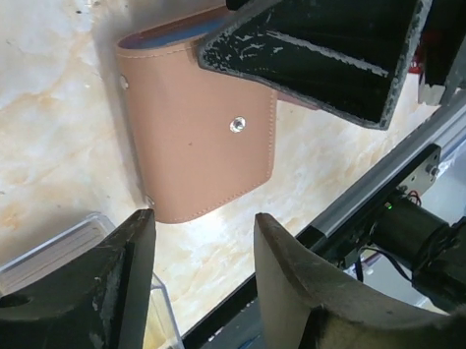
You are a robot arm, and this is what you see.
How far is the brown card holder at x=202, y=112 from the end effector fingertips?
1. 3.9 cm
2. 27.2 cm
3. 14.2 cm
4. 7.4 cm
4.
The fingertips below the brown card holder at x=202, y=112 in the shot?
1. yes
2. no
1.
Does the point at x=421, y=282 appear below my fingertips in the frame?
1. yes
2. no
1.
